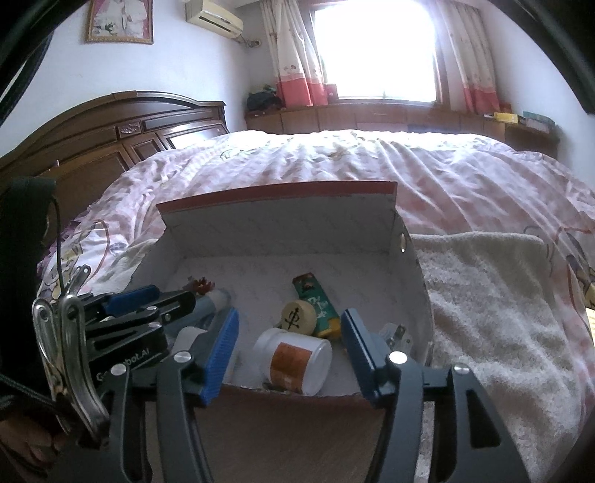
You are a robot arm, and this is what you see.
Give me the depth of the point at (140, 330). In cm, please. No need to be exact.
The depth is 9 centimeters.
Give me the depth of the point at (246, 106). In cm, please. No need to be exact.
The depth is 212 centimeters.
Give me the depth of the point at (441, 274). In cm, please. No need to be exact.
The depth is 20 centimeters.
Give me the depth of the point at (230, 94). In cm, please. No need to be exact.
The depth is 181 centimeters.
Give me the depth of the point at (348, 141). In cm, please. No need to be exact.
The depth is 53 centimeters.
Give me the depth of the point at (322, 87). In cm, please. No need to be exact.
The depth is 203 centimeters.
